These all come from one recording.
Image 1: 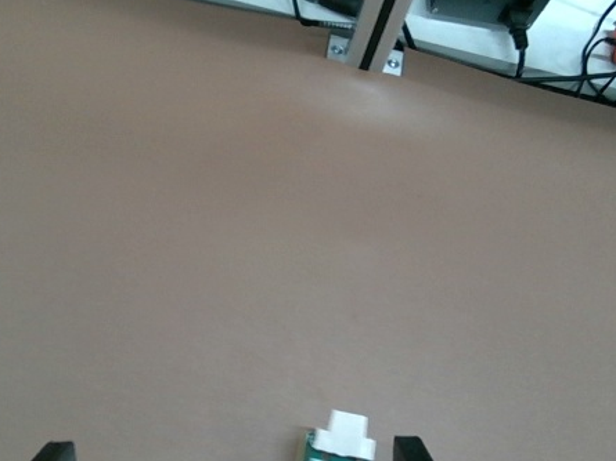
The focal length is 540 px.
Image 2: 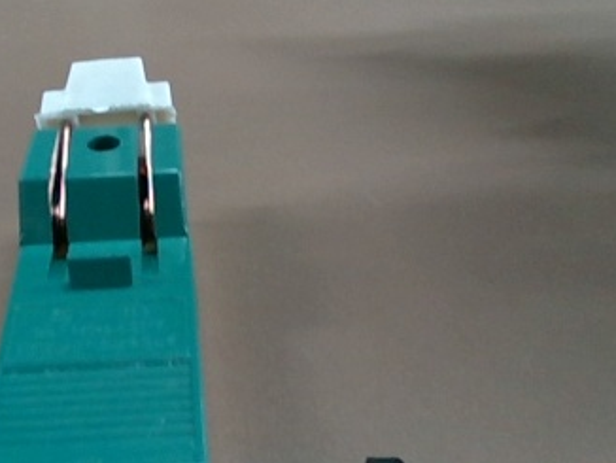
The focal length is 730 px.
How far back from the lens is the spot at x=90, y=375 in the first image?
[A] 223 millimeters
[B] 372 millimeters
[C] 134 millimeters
[B] 372 millimeters

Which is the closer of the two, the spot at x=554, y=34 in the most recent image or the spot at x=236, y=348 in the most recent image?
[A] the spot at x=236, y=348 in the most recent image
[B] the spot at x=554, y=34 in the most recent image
[A] the spot at x=236, y=348 in the most recent image

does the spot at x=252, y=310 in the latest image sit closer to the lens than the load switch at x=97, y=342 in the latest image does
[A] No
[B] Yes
[A] No

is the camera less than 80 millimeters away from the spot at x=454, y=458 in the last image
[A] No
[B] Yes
[A] No

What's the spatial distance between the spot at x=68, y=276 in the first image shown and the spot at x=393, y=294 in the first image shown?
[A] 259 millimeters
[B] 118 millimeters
[A] 259 millimeters

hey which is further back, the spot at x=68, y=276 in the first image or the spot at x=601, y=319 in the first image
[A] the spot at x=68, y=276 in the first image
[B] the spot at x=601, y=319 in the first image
[B] the spot at x=601, y=319 in the first image

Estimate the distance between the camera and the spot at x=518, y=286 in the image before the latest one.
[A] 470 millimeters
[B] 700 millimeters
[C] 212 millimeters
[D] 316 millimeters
[A] 470 millimeters

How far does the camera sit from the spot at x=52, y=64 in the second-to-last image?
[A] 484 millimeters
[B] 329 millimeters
[A] 484 millimeters

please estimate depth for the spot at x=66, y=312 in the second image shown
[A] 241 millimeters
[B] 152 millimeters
[B] 152 millimeters

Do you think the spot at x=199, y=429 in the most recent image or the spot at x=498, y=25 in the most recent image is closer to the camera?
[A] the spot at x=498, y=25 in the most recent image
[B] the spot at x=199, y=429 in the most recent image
[B] the spot at x=199, y=429 in the most recent image

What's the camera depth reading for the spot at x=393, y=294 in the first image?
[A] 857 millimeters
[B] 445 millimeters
[B] 445 millimeters

